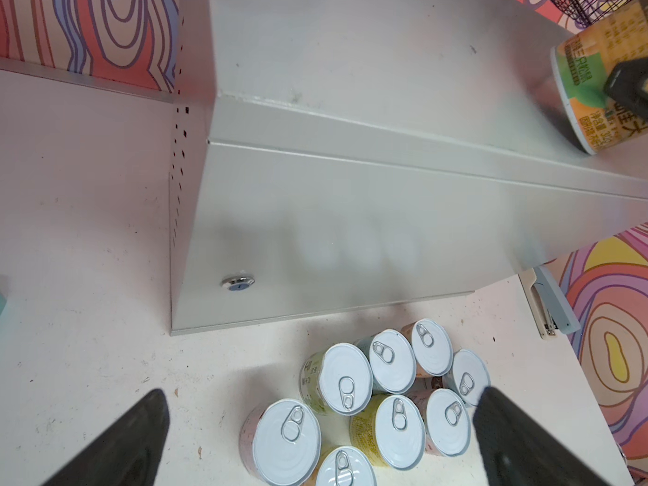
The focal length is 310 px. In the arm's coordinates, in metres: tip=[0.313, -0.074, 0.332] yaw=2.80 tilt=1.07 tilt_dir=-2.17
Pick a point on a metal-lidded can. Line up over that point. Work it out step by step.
Metal-lidded can: at (279, 440)
Where the gripper would land: (192, 431)
Gap right in the image ≈ 0.080 m
Gap up in the image ≈ -0.009 m
Image right, in the arm's axes = (cos(yaw), sin(yaw)) = (cos(2.80), sin(2.80)) = (-0.942, 0.335)
Image up, in the arm's axes = (-sin(yaw), cos(yaw)) = (-0.335, -0.942)
Move = gap right × image right + gap up × image up = 0.080 × (-0.942, 0.335) + (-0.009) × (-0.335, -0.942) = (-0.072, 0.035) m
New position = tip + move = (0.313, -0.074) + (-0.072, 0.035) = (0.241, -0.039) m
Length of the move = √((-0.072)² + 0.035²) = 0.080 m
Already lined up (within 0.02 m)? 0.080 ≥ 0.02, so no
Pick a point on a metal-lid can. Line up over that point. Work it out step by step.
Metal-lid can: at (388, 351)
Where the gripper would land: (192, 431)
Gap right in the image ≈ 0.225 m
Gap up in the image ≈ 0.084 m
Image right, in the arm's axes = (cos(yaw), sin(yaw)) = (cos(2.80), sin(2.80)) = (-0.942, 0.335)
Image up, in the arm's axes = (-sin(yaw), cos(yaw)) = (-0.335, -0.942)
Move = gap right × image right + gap up × image up = 0.225 × (-0.942, 0.335) + 0.084 × (-0.335, -0.942) = (-0.240, -0.004) m
New position = tip + move = (0.313, -0.074) + (-0.240, -0.004) = (0.073, -0.078) m
Length of the move = √((-0.240)² + (-0.004)²) = 0.240 m
Already lined up (within 0.02 m)? 0.240 ≥ 0.02, so no
